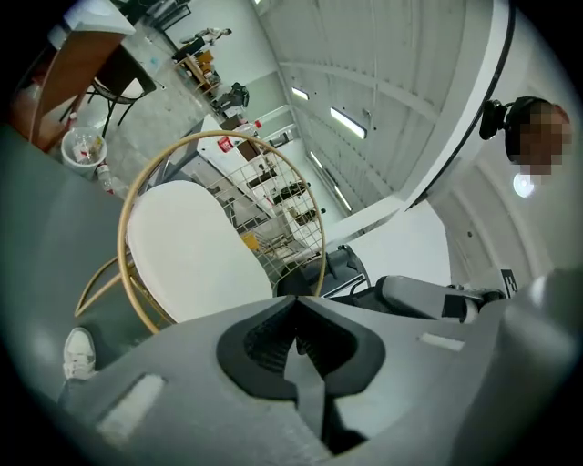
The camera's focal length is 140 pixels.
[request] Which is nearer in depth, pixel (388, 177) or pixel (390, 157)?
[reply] pixel (390, 157)
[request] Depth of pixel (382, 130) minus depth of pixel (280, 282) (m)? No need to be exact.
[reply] approximately 1.2 m
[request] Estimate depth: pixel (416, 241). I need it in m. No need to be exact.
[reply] approximately 2.4 m
